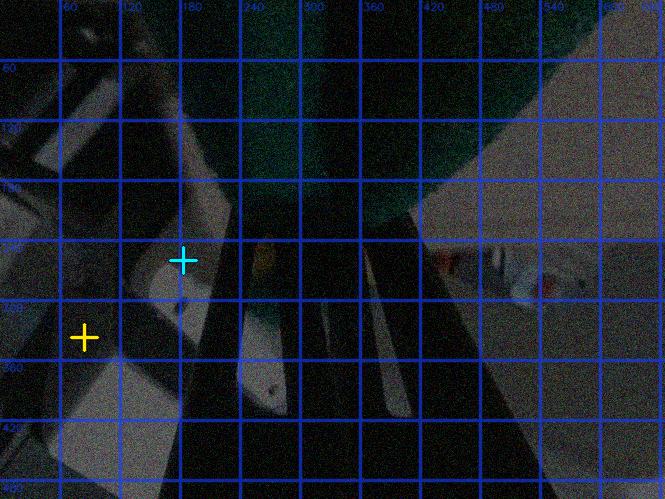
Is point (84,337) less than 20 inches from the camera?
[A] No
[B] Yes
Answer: [B] Yes
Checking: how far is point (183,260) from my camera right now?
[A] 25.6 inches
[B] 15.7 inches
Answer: [B] 15.7 inches
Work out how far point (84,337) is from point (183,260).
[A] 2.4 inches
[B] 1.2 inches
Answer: [A] 2.4 inches
